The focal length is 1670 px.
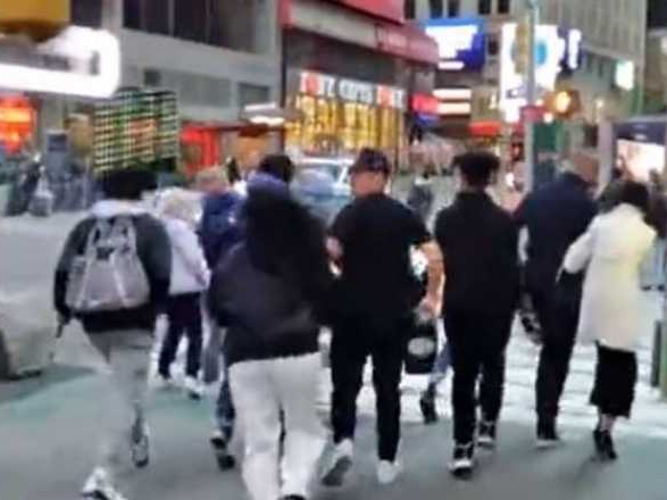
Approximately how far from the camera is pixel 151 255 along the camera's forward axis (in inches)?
298

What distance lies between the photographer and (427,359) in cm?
1004

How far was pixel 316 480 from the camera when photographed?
829cm

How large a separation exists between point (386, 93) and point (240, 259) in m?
66.8

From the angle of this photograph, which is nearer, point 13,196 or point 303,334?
point 303,334

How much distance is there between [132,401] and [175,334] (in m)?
3.49

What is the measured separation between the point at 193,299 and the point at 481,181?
9.83 ft

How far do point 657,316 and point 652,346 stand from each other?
83.4 inches

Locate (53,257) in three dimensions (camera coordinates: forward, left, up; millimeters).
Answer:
(17529, 2923, -77)

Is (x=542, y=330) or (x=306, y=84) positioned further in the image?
(x=306, y=84)

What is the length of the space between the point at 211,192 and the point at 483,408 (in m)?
2.55

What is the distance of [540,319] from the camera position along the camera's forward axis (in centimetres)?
973

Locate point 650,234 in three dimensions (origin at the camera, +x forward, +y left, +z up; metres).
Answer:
(9.23, -1.76, 0.09)

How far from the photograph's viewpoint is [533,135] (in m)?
22.7

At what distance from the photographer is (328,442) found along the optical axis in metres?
8.93

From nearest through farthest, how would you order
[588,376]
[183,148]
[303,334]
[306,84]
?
[303,334], [588,376], [183,148], [306,84]

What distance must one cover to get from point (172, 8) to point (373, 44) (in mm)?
18214

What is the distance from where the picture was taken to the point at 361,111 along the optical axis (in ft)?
228

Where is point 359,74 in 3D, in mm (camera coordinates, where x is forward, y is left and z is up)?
(70056, -1098, 7373)

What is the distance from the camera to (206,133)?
40.1m

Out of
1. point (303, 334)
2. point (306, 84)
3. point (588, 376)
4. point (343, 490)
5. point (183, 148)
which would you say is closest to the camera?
point (303, 334)

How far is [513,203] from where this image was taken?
16415mm
